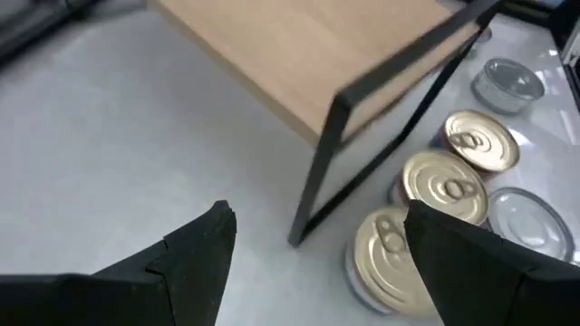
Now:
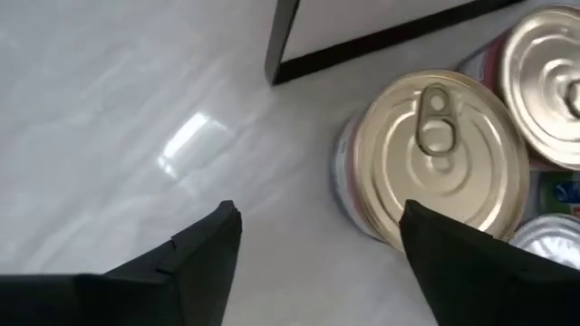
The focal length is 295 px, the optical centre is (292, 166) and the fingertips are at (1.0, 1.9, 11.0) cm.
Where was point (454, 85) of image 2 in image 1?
[391, 212]
